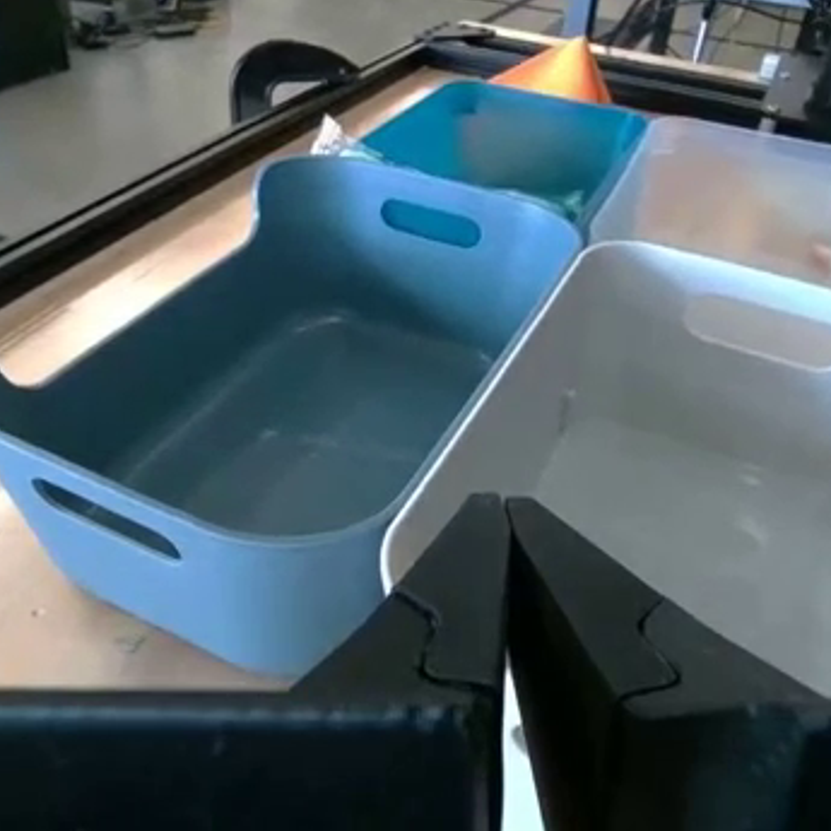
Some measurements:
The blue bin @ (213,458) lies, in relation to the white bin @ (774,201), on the left side of it in the image.
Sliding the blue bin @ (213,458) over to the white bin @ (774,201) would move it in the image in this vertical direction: up.
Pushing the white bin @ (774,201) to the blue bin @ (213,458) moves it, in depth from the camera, closer
